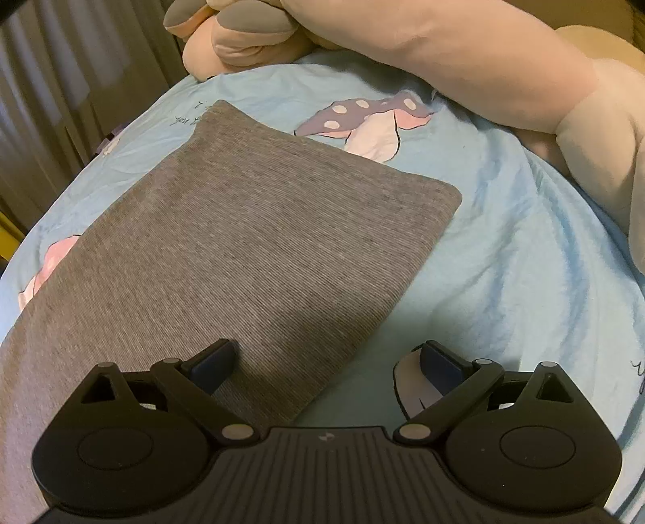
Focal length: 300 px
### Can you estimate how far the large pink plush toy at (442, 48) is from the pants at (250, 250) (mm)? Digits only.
236

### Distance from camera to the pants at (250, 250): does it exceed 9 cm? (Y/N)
Y

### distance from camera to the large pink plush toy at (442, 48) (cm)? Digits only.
19

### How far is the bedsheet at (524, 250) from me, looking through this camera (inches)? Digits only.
6

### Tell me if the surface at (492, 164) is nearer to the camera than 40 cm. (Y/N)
Y

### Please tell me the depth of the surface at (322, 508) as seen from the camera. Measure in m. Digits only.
0.04

